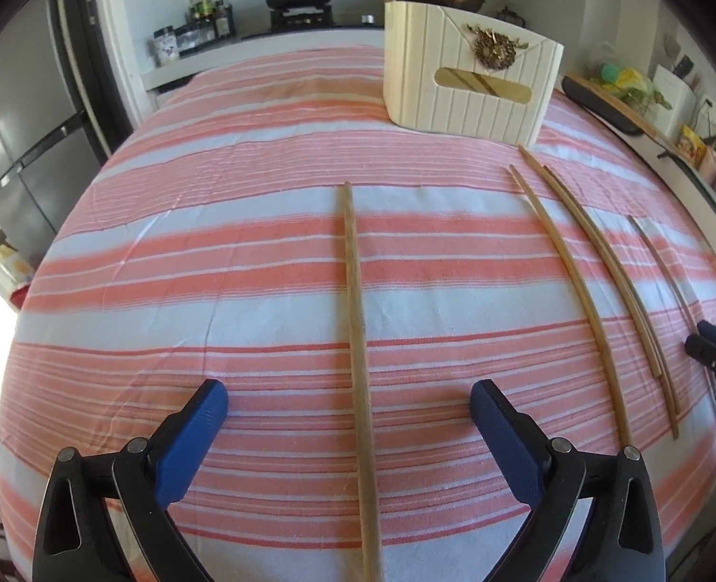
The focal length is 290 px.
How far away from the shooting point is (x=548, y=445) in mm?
62

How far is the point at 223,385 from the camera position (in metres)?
0.105

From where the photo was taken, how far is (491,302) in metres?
0.134

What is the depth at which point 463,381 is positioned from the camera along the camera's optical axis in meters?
0.112

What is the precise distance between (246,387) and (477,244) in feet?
0.455

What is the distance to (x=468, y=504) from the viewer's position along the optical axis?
82 mm

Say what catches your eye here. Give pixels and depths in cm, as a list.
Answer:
- pink-and-white striped cloth [207,281]: 13.8 cm

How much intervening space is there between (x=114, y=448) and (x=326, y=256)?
14.4 cm

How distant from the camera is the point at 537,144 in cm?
24.8

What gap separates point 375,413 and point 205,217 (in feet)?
0.503

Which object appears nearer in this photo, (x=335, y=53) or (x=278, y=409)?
(x=278, y=409)

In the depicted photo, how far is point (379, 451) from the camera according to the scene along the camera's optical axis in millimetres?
96

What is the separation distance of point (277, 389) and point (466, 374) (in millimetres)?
78

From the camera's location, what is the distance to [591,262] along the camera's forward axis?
0.504ft

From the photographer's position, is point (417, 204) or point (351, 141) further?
point (351, 141)

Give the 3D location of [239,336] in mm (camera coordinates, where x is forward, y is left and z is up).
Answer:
(121, 52, -20)

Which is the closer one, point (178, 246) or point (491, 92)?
point (178, 246)

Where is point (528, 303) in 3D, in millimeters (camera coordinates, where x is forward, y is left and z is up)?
(134, -89, -6)
